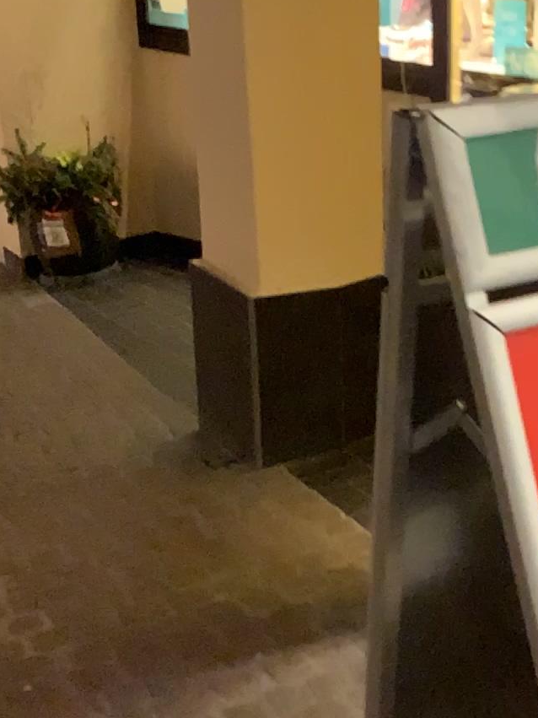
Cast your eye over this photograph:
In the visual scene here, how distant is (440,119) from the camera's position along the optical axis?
1.29 meters

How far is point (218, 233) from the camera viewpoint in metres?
3.58

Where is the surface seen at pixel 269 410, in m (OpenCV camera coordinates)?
(0.00, 0.14, 3.70)

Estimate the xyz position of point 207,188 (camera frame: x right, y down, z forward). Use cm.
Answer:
(-16, -45, 360)

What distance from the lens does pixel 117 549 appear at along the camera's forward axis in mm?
3350

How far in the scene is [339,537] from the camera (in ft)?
10.8

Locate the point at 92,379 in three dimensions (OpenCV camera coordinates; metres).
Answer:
(-0.62, 0.07, 4.80)

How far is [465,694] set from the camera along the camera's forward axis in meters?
2.23

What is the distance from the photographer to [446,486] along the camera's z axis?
2584mm

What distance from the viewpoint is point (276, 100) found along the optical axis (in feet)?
11.4

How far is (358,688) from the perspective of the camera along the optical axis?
2.51 meters

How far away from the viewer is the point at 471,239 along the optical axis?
4.23 ft
